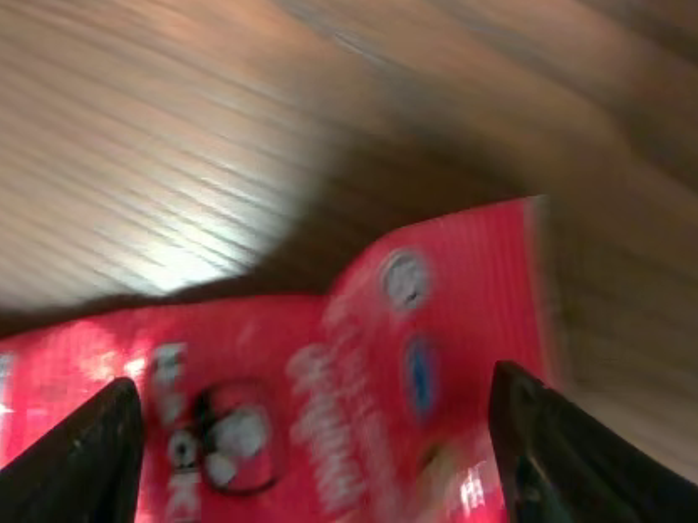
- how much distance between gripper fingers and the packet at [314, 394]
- about 0.5 cm
